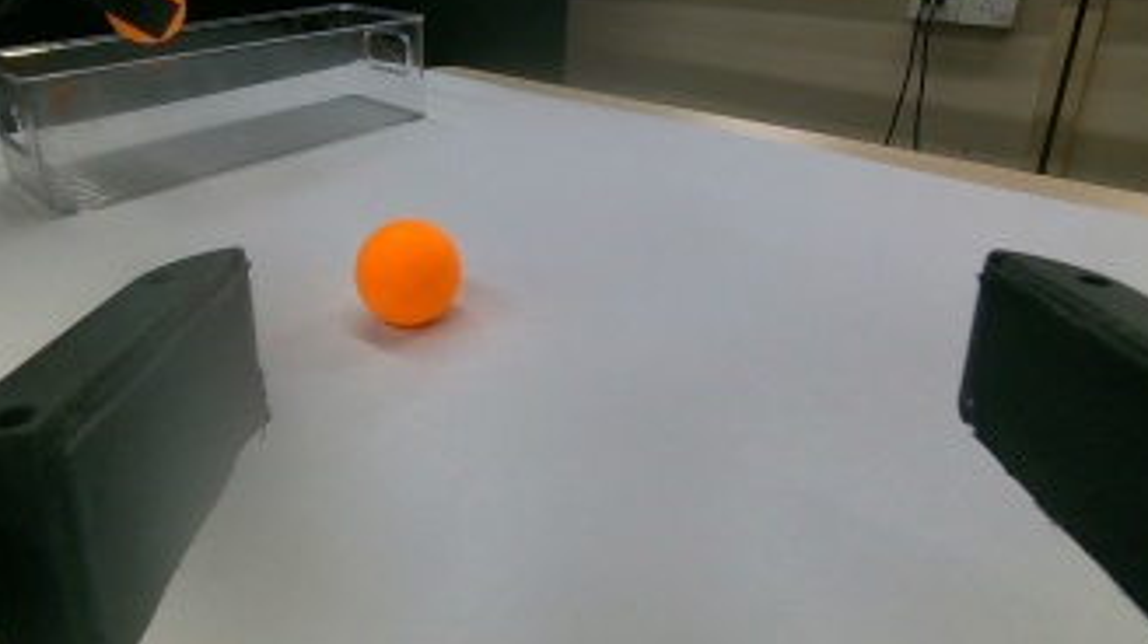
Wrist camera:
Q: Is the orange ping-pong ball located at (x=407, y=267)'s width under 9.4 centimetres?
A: Yes
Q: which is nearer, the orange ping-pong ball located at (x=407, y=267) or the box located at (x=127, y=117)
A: orange ping-pong ball
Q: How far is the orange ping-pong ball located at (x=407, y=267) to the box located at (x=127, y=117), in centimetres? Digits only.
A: 22.1
